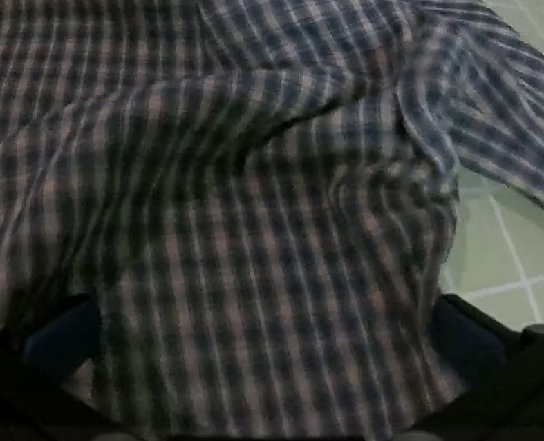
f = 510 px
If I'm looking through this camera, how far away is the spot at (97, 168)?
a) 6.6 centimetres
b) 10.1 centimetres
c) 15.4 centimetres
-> c
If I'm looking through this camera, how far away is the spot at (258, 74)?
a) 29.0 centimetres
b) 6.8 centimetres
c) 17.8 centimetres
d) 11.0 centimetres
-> c
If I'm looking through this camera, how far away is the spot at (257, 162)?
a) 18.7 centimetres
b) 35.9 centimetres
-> a
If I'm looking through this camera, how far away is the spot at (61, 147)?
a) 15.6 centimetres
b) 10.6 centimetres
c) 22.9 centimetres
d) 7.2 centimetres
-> a
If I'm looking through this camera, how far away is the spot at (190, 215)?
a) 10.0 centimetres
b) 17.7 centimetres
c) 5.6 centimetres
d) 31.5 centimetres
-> b
